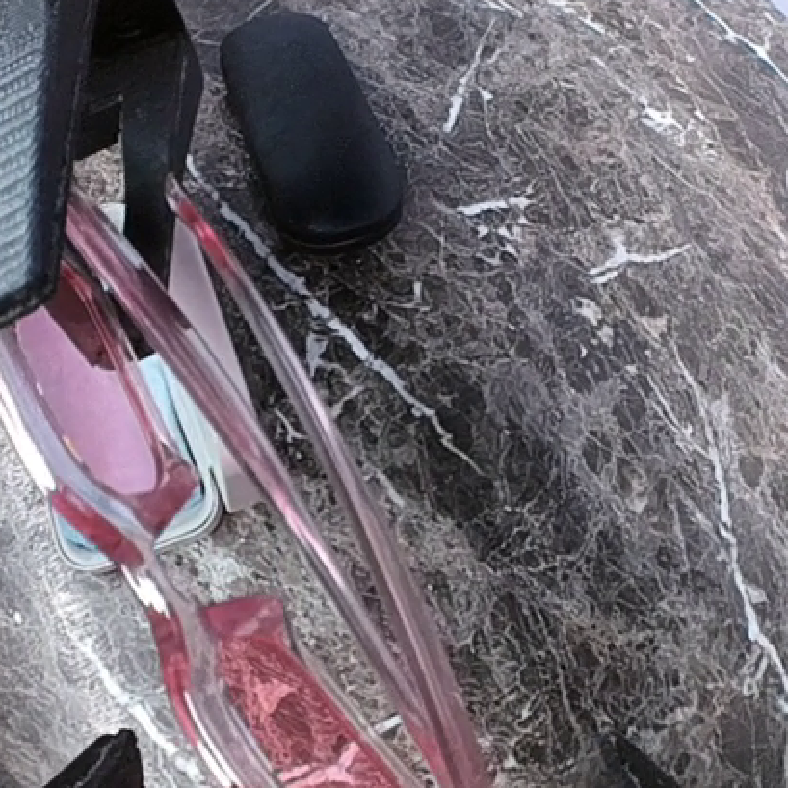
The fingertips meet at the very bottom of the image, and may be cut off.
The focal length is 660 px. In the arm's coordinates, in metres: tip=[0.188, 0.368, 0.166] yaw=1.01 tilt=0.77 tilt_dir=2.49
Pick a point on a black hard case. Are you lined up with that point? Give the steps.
Black hard case: pixel (313, 131)
Going straight down, the gripper lands at: (327, 699)
Error right in the picture ≈ -0.012 m
Error up in the picture ≈ 0.241 m
Picture right, in the arm's axes = (cos(yaw), sin(yaw)) = (cos(1.01), sin(1.01)) = (0.532, 0.847)
Picture up, in the arm's axes = (-sin(yaw), cos(yaw)) = (-0.847, 0.532)
Move = error right * picture right + error up * picture up = -0.012 * (0.532, 0.847) + 0.241 * (-0.847, 0.532) = (-0.211, 0.118) m
New position = tip + move = (0.188, 0.368) + (-0.211, 0.118) = (-0.023, 0.486) m
Length of the move = sqrt((-0.211)^2 + 0.118^2) = 0.242 m
Lined up (within 0.02 m)? 0.242 >= 0.02, so no
